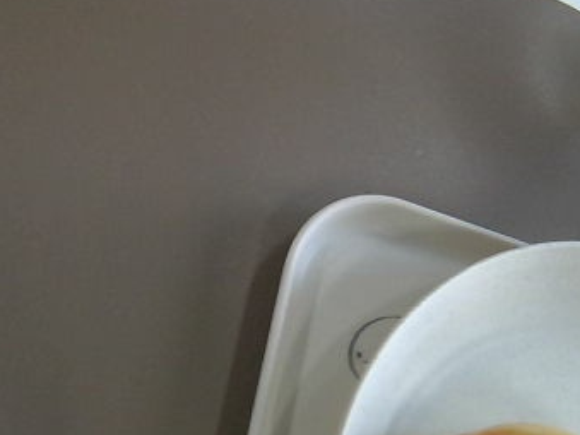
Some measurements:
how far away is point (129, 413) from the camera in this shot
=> Around 8.5 in
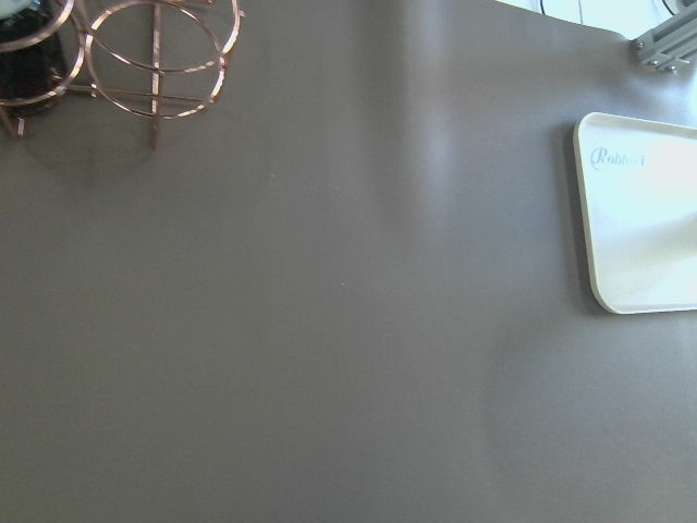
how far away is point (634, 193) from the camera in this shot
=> Around 22.6 in
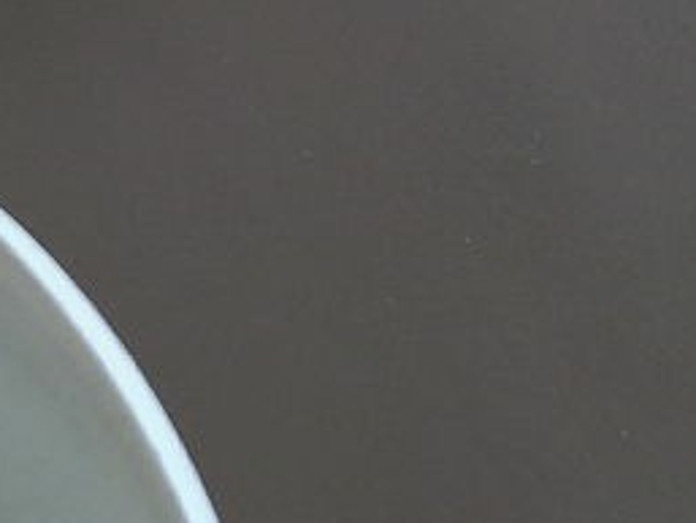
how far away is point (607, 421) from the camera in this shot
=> Around 12.7 in
